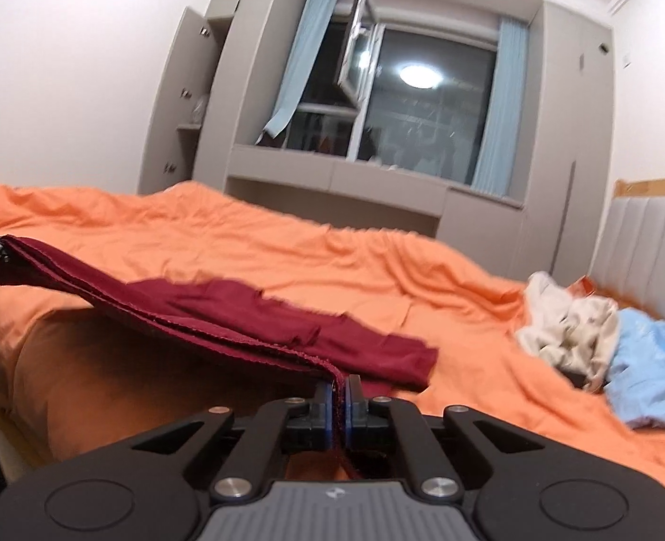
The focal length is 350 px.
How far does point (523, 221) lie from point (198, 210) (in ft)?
5.736

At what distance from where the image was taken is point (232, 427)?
0.082m

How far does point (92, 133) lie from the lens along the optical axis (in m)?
1.591

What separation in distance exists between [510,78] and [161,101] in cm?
249.2

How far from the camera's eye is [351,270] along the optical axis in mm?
1096

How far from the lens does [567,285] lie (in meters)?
1.815

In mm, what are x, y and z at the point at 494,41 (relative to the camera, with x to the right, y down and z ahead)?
(1300, -1909, 2211)

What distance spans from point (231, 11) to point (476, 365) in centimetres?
277.4

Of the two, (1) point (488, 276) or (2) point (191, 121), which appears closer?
(1) point (488, 276)

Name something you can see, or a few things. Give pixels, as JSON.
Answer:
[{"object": "dark red garment", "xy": [248, 313]}, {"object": "grey headboard", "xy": [656, 246]}]

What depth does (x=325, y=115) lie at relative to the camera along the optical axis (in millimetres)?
2737

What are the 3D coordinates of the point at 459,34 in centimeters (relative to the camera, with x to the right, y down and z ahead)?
(102.9, -198.4, 230.2)

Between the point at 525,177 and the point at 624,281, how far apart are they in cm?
105.5

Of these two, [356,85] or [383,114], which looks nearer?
[356,85]

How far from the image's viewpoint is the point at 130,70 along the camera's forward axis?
1672mm

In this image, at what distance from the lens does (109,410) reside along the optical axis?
206 millimetres

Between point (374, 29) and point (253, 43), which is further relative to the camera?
point (374, 29)

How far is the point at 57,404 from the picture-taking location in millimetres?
200
